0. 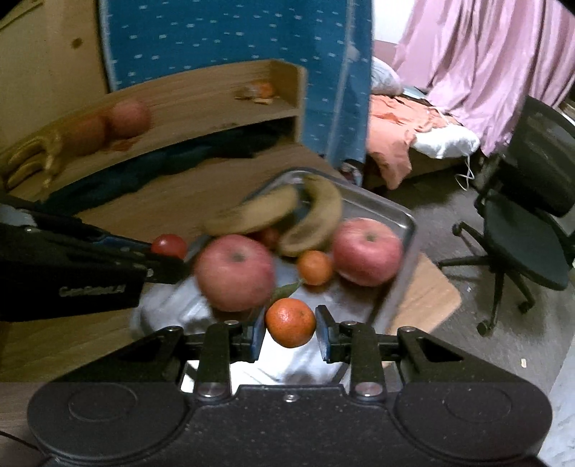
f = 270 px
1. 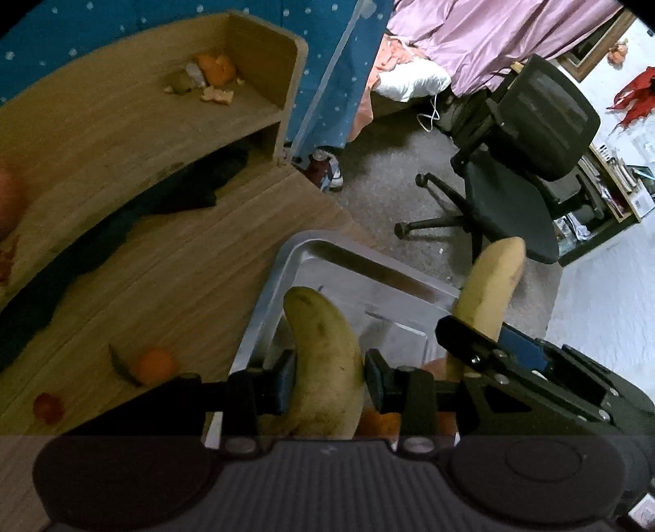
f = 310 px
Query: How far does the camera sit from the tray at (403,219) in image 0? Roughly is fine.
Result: I'd estimate 31cm.
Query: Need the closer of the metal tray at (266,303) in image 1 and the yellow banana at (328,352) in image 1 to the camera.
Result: The yellow banana is nearer the lens.
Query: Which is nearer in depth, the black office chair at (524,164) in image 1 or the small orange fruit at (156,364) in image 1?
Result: The small orange fruit is nearer the lens.
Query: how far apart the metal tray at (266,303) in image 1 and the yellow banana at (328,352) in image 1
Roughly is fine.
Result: Around 10cm.
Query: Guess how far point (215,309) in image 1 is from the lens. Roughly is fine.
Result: Close to 23cm.
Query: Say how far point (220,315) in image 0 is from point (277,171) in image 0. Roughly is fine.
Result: Best guess: 24cm.
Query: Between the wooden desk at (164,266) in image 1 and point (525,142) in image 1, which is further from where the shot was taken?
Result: It would be point (525,142) in image 1.
